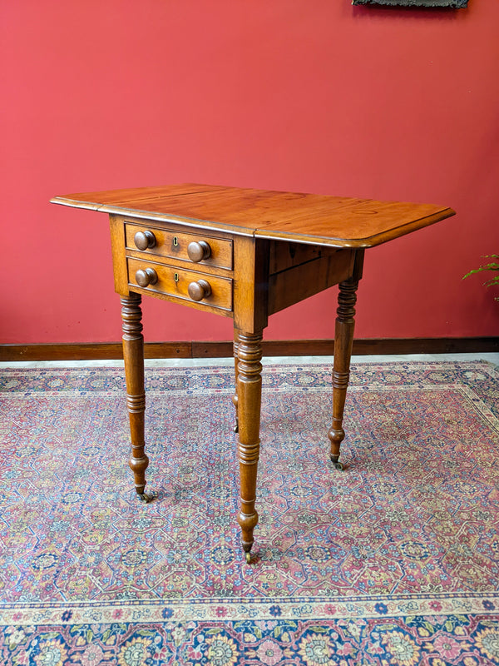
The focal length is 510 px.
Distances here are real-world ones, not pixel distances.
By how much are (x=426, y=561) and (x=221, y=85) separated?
2571mm

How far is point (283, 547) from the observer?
1.84 meters

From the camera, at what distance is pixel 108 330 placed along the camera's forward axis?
3.29 metres

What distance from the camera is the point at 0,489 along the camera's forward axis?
6.97 ft

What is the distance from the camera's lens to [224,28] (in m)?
2.81

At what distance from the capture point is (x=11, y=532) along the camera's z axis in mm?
1888

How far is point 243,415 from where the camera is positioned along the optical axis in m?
1.62

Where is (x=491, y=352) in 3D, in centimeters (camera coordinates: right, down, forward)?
(164, 13, 346)

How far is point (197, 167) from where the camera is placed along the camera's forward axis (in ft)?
9.91

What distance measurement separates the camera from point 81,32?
2779 millimetres

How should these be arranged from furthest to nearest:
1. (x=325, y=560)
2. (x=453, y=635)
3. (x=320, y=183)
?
(x=320, y=183)
(x=325, y=560)
(x=453, y=635)

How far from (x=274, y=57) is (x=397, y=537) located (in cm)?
252

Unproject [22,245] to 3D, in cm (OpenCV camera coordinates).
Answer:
(-138, -53, 311)

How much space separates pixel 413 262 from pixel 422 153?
652 millimetres

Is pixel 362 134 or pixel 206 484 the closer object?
pixel 206 484

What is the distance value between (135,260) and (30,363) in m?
1.91

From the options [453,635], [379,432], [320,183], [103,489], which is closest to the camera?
[453,635]

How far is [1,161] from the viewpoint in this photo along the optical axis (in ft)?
9.71

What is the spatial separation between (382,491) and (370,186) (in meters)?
1.82

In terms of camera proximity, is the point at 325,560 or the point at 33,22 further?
the point at 33,22

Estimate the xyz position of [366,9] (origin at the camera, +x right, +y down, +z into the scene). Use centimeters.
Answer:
(64, -178, 282)

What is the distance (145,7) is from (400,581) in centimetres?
298

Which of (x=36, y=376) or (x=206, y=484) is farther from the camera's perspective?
(x=36, y=376)
